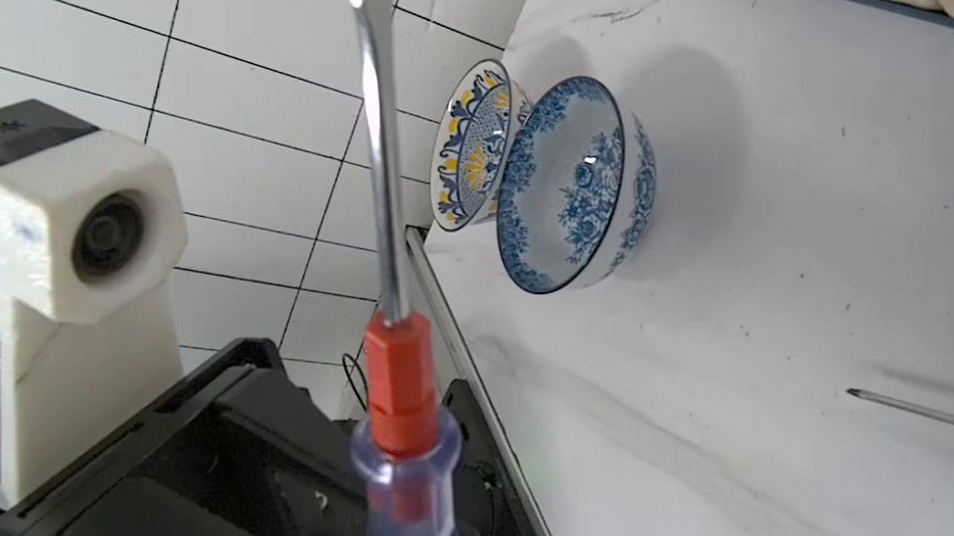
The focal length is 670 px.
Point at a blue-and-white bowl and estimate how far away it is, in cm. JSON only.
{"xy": [578, 178], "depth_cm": 42.9}
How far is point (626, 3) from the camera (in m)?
0.467
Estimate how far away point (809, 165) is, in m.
0.308
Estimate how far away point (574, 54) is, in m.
0.513
